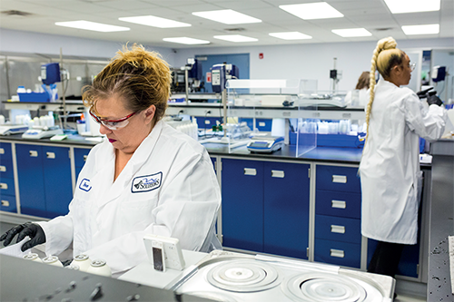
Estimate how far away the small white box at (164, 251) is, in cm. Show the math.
Endpoints: (144, 236), (183, 269)
Physical size: about 11.7 cm
Size in the image = sqrt((183 - 144)^2 + (269 - 236)^2) = 51 px
Focal length: about 390 px
Depth = focal length * physical size / size in the image = 390 * 11.7 / 51 = 89.5 cm
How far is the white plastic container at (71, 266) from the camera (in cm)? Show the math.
Endpoints: (64, 265), (78, 269)
Physical size: about 3.3 cm
Size in the image = sqrt((78 - 64)^2 + (269 - 265)^2) = 15 px
Depth = focal length * physical size / size in the image = 390 * 3.3 / 15 = 85.8 cm
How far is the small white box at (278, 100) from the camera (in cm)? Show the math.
Endpoints: (261, 100), (291, 100)
Physical size: about 26.8 cm
Size in the image = 291 - 261 = 30 px
Depth = focal length * physical size / size in the image = 390 * 26.8 / 30 = 348.4 cm
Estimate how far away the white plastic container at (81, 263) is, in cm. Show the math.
Endpoints: (74, 256), (89, 266)
Physical size: about 3.9 cm
Size in the image = sqrt((89 - 74)^2 + (266 - 256)^2) = 18 px
Depth = focal length * physical size / size in the image = 390 * 3.9 / 18 = 84.5 cm
